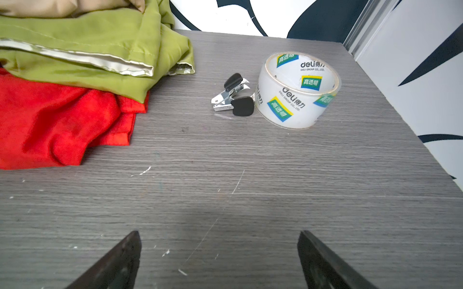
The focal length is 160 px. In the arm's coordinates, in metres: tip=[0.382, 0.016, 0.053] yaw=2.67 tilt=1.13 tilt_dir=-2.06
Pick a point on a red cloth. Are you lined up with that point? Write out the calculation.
Red cloth: pixel (53, 117)
Where the gripper would land if lowered straight down: (218, 249)
Offset right in the image: about -0.160 m
Offset up in the image: about 0.099 m
Image right, in the arm's axes = (cos(yaw), sin(yaw)) = (cos(2.67), sin(2.67)) = (-0.891, 0.454)
Image up, in the arm's axes = (-sin(yaw), cos(yaw)) = (-0.454, -0.891)
Move = offset right * image right + offset up * image up = -0.160 * (-0.891, 0.454) + 0.099 * (-0.454, -0.891) = (0.098, -0.161) m
New position = tip + move = (0.382, 0.016) + (0.098, -0.161) = (0.480, -0.145) m
Length of the move = sqrt(0.098^2 + (-0.161)^2) = 0.188 m
Lined up (within 0.02 m)? 0.188 >= 0.02, so no
